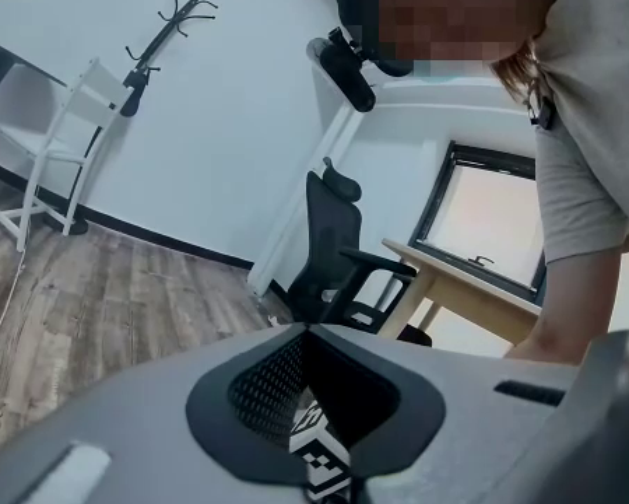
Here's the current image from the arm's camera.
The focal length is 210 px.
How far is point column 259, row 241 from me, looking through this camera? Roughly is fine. About 193cm
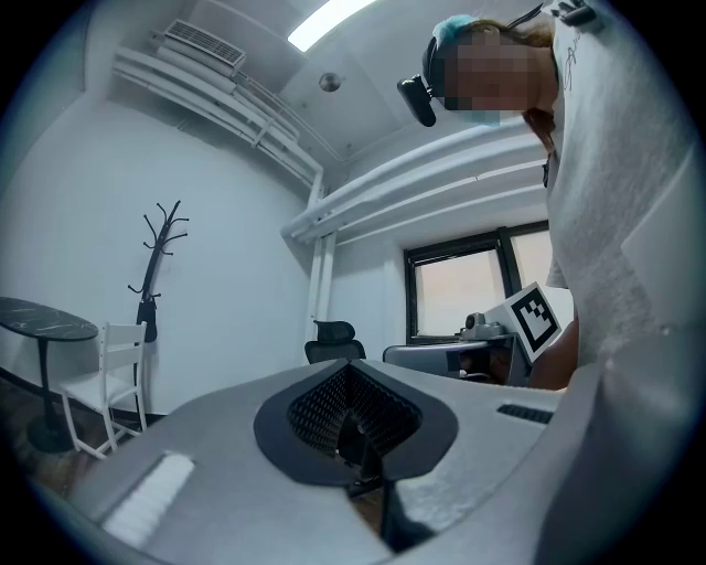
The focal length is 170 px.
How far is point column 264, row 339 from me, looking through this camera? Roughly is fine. About 147cm
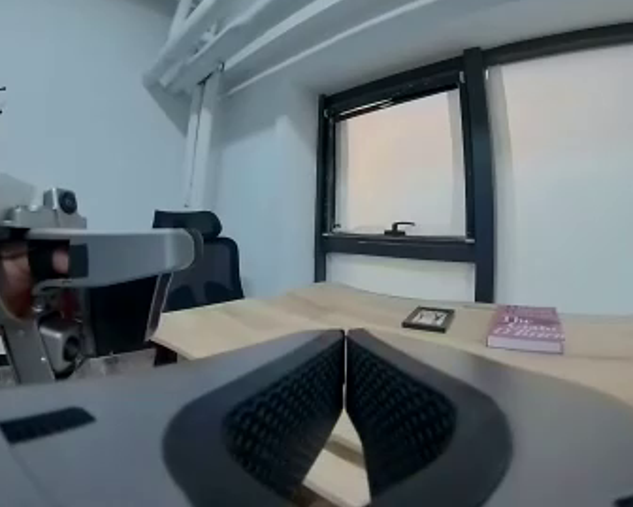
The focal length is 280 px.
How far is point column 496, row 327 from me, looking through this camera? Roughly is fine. About 56cm
